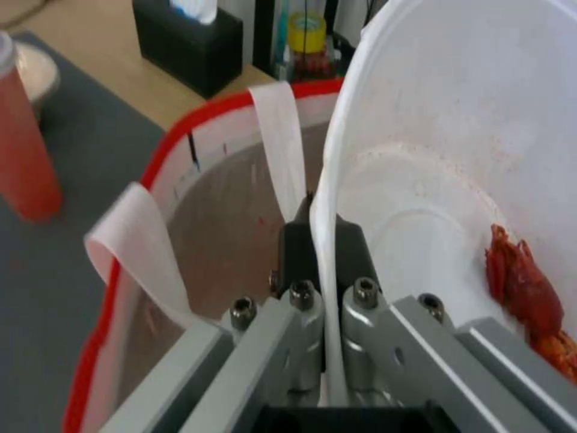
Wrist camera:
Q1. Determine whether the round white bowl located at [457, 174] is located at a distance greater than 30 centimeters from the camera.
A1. Nope

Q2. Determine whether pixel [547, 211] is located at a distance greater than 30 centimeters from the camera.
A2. Nope

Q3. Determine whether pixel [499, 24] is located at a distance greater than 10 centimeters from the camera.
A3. Yep

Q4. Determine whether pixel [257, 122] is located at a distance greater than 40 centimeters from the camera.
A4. Nope

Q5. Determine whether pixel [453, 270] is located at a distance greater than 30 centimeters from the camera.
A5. Nope

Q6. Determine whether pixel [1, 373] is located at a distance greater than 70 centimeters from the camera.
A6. Nope

